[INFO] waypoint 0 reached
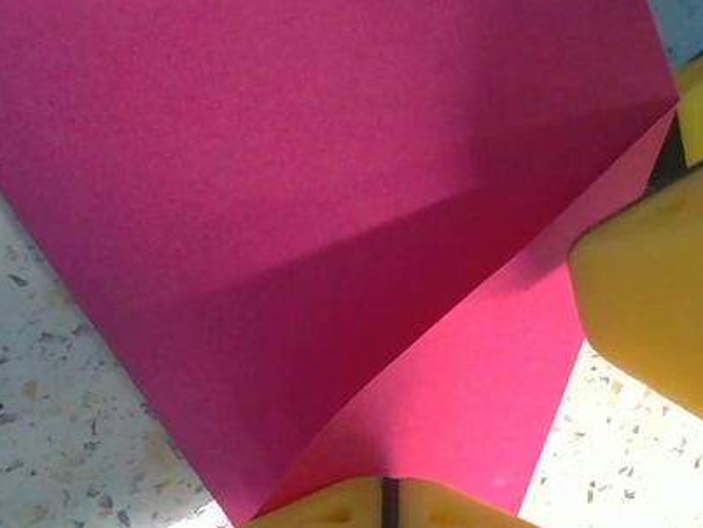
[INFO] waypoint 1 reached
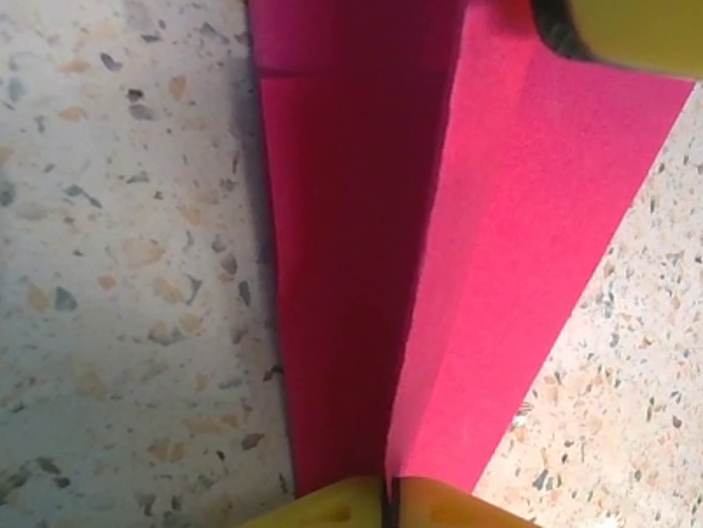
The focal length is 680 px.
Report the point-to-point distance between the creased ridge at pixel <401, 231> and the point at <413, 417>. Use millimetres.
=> 25 mm
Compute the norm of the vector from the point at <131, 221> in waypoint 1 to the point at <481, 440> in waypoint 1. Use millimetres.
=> 64 mm
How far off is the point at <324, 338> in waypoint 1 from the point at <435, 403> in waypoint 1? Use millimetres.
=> 24 mm
